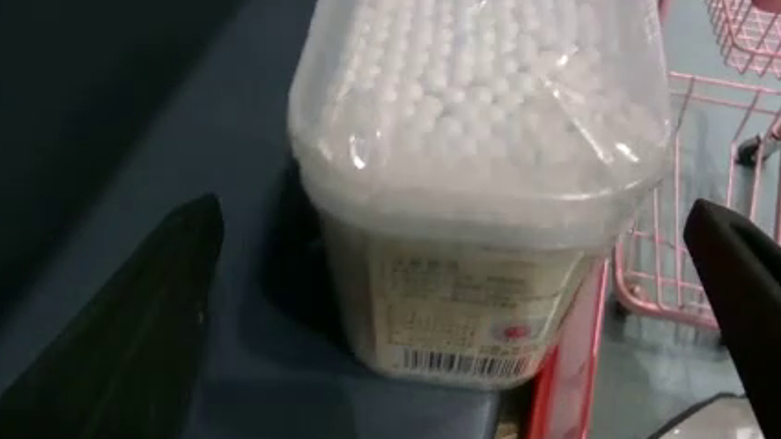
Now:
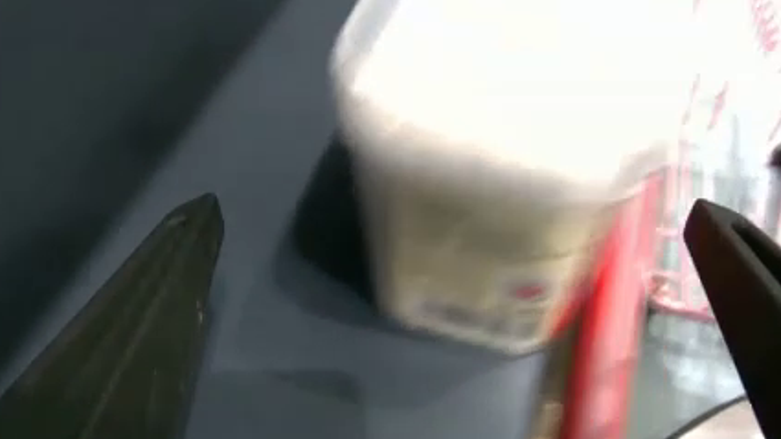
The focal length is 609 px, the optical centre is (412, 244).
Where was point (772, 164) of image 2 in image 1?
[739, 161]
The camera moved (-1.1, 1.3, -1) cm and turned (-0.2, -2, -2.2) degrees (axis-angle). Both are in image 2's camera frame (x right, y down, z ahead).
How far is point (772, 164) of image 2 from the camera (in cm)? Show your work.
Match in image 1: (739, 161)
Lens distortion: small
Without the rotation = (739, 161) rotated by (0.2, 2, 2.2) degrees = (770, 170)
Shift in y = 170 - 164 = 6 px, too small to triangulate
Depth ≈ 123.1 cm
